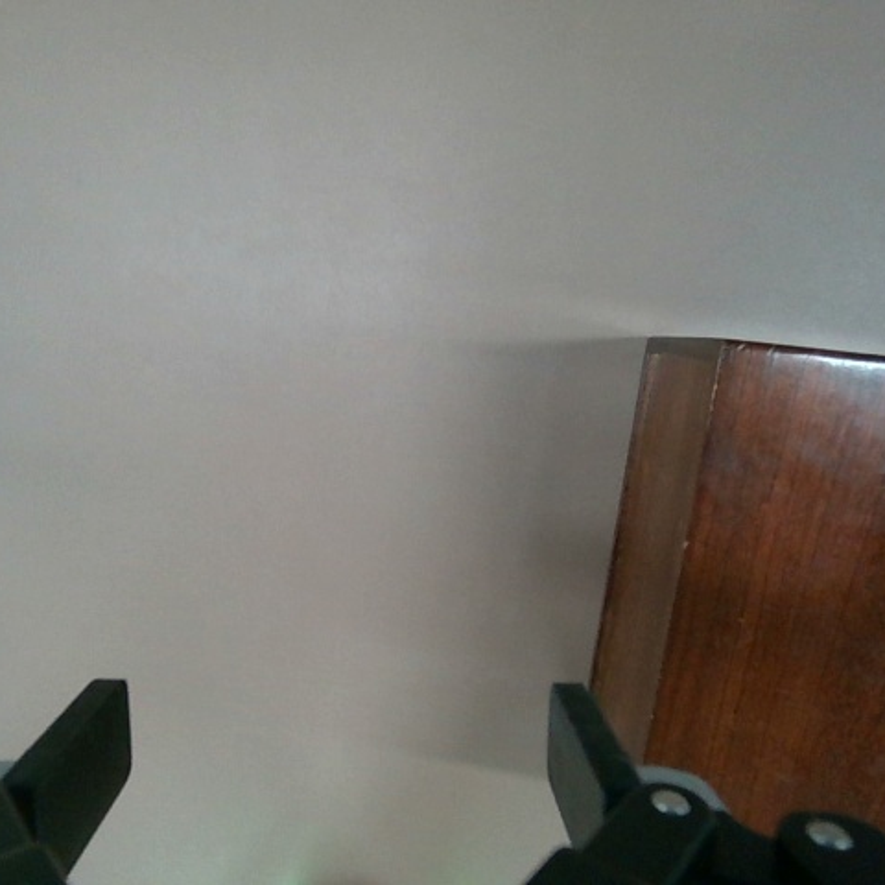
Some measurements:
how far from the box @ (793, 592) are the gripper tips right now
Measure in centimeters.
~32.5 cm
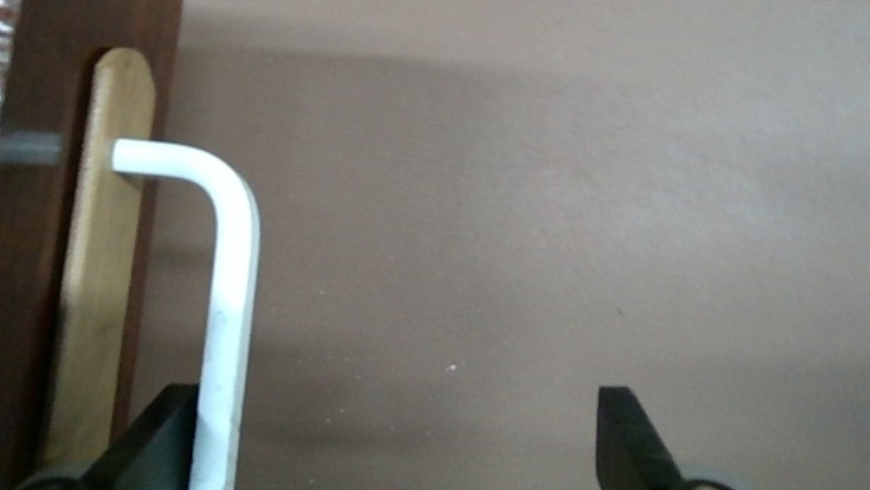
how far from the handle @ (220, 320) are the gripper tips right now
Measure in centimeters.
~5.5 cm
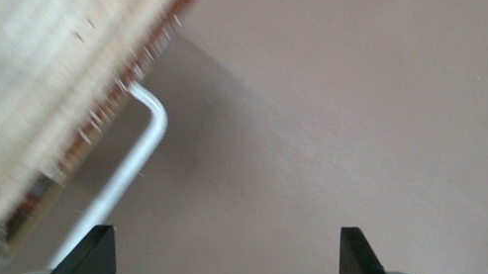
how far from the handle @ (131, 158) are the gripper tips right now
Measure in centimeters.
~22.6 cm
